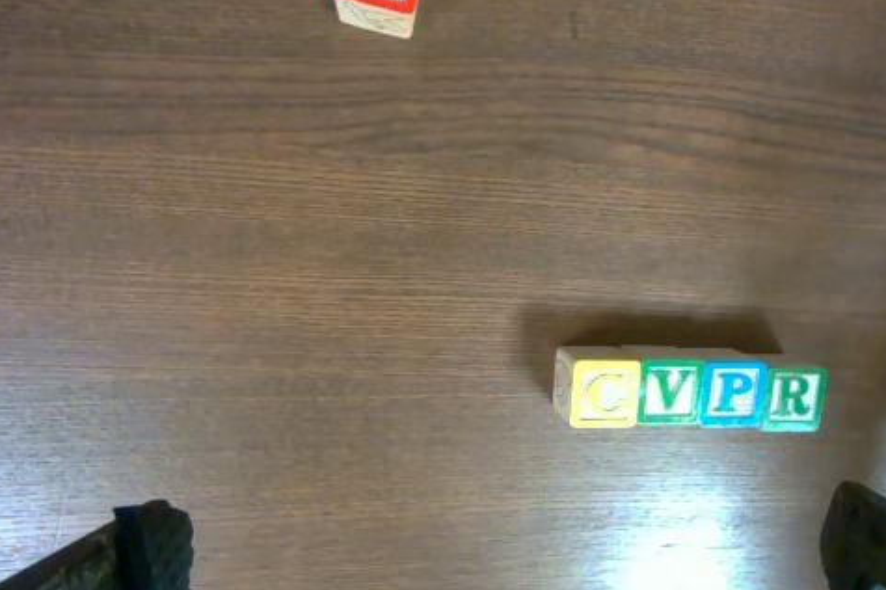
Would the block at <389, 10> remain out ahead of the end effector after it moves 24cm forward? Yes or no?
no
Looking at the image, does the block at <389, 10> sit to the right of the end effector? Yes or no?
no
